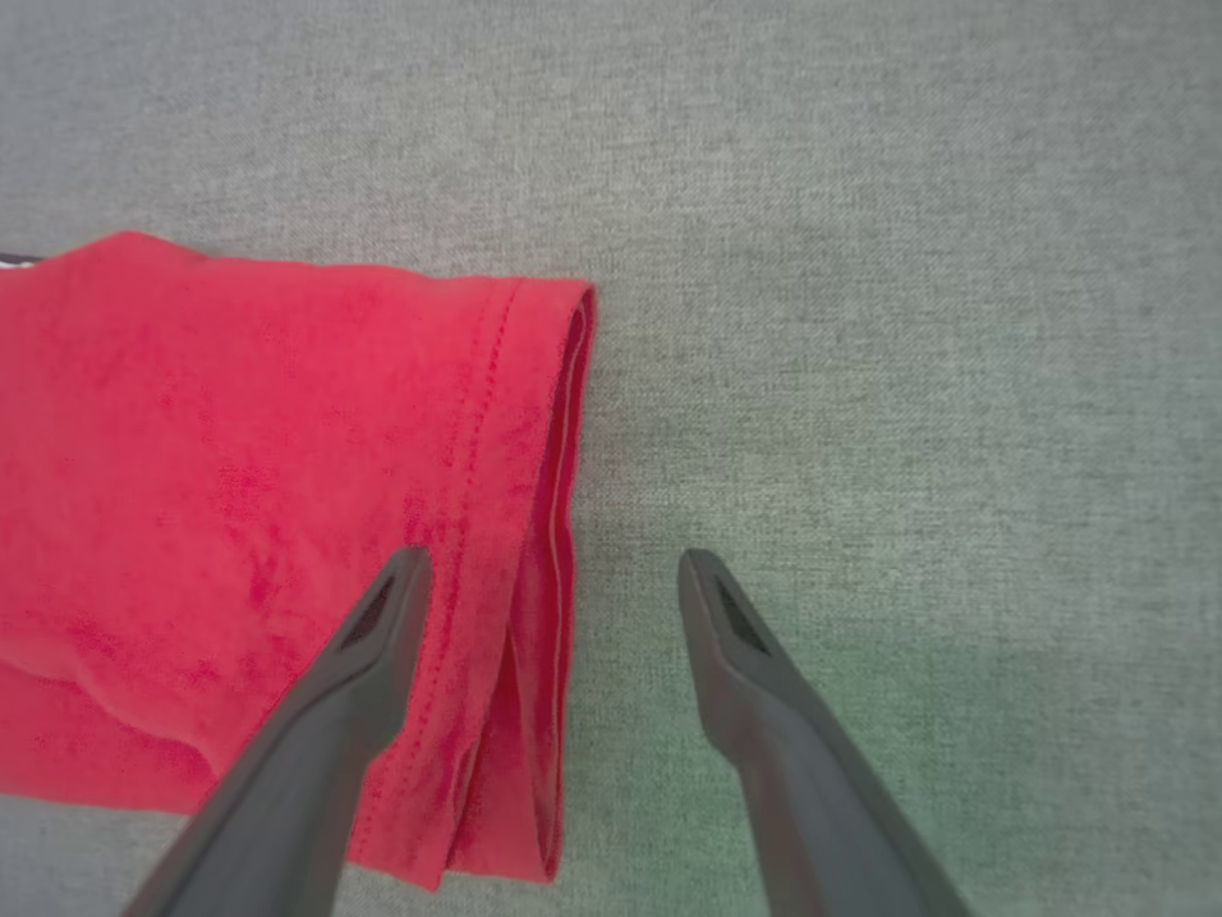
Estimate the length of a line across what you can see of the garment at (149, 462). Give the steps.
Real size ~ 13.5 cm
Edges: (128, 806), (163, 243)
Apparent size = sqrt((163 - 128)**2 + (806 - 243)**2) = 564 px
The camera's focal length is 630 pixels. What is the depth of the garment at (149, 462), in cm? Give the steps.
Distance from the camera = focal length * real size / apparent size = 630 * 13.5 / 564 = 15.1 cm
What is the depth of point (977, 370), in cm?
12.0
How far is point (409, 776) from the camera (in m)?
0.118
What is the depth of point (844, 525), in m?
0.123
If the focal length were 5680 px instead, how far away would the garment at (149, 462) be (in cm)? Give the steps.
Distance from the camera = focal length * real size / apparent size = 5680 * 13.5 / 564 = 136.0 cm
